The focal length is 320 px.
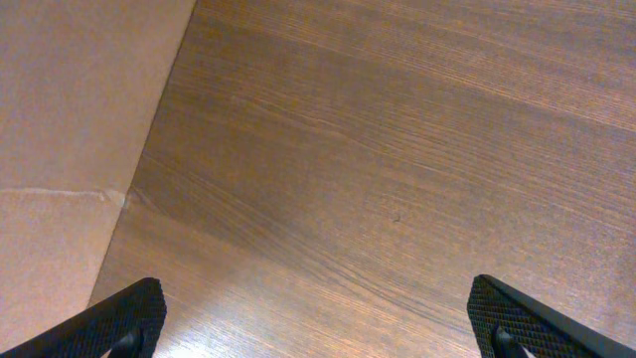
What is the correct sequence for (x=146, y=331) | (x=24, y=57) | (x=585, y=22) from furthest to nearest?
(x=585, y=22)
(x=24, y=57)
(x=146, y=331)

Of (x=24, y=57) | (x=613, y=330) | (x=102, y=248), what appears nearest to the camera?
(x=24, y=57)

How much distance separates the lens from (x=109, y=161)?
0.411 meters

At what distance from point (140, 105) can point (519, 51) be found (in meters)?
0.475

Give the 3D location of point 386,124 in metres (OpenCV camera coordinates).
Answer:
(0.080, -0.067, 0.391)

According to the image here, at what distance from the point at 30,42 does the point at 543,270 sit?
55.6 cm

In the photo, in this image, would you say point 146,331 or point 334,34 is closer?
point 146,331

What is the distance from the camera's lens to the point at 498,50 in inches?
14.70

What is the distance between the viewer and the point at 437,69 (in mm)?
385

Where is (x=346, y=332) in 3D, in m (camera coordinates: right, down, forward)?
(0.031, 0.180, 0.379)

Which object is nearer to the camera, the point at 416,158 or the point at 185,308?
the point at 416,158

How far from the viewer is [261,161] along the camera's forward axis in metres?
0.417

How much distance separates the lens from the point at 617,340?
1.075 ft

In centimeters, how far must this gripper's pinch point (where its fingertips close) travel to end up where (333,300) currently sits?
31.1

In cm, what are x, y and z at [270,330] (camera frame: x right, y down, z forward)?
(-6.0, 18.6, 39.7)

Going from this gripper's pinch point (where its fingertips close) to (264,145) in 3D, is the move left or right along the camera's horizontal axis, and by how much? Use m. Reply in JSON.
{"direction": "left", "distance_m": 0.070}

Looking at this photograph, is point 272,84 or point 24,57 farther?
point 272,84

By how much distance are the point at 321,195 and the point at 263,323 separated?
0.573 feet

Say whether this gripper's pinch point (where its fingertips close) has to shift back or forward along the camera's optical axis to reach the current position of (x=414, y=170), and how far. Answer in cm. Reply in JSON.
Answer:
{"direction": "forward", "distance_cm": 28.5}

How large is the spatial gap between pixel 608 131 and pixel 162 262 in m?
0.556

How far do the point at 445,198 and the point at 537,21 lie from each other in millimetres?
230

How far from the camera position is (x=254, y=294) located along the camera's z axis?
1.326 feet

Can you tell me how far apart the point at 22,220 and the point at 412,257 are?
0.425 meters

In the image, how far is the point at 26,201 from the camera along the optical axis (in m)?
0.334

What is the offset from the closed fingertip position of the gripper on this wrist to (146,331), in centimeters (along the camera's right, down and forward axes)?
(-4.6, 0.7, -0.9)

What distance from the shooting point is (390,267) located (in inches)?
14.79

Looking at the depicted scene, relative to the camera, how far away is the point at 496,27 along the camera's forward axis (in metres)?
0.376
